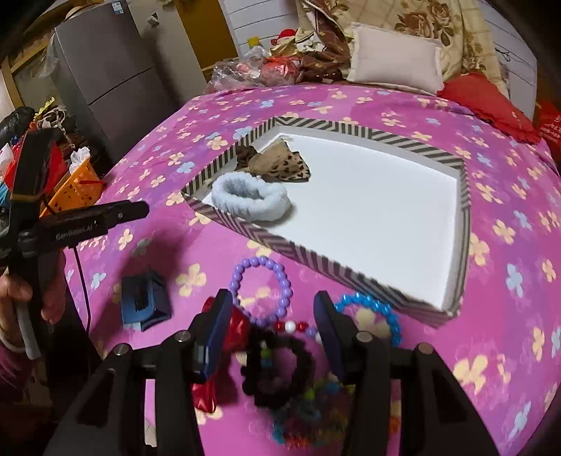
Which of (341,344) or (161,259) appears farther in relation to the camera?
(161,259)

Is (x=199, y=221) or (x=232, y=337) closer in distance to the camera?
(x=232, y=337)

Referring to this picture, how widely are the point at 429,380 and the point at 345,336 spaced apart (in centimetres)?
4.0

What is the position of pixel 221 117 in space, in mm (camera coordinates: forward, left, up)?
(538, 143, 355)

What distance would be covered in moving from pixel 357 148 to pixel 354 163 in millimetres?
42

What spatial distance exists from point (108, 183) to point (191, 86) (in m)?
1.274

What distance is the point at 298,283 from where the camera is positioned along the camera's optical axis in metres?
0.192

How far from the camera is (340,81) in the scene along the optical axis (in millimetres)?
674

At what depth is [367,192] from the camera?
0.234m

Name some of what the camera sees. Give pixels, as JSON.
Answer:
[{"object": "tall grey two-door refrigerator", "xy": [105, 73]}, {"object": "white ribbed wall panel", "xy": [259, 21]}, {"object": "orange plastic basket", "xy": [75, 191]}]

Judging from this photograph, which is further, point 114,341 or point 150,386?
point 114,341

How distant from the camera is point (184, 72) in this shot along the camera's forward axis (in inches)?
45.81

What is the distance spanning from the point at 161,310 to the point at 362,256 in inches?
8.07

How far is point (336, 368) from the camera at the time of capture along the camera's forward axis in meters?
0.070

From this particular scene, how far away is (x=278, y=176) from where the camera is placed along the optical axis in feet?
0.893

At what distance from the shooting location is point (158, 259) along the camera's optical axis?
255mm

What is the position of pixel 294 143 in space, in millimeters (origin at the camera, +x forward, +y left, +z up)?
(333, -40, 161)

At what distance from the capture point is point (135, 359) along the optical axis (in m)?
0.065
